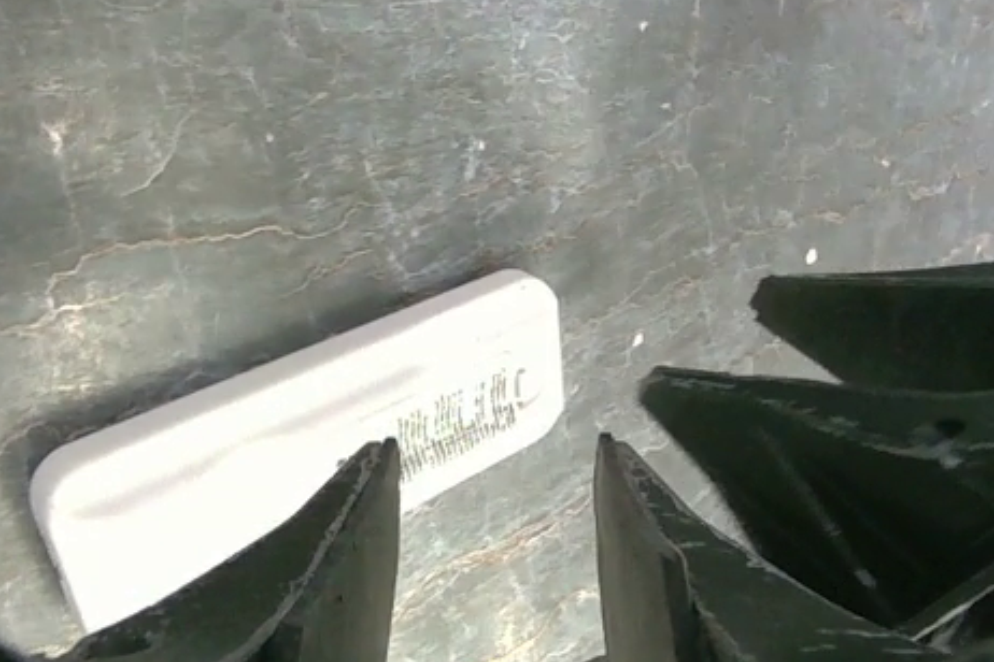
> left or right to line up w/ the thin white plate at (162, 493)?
My answer: left.
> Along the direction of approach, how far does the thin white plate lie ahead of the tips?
14 mm ahead.
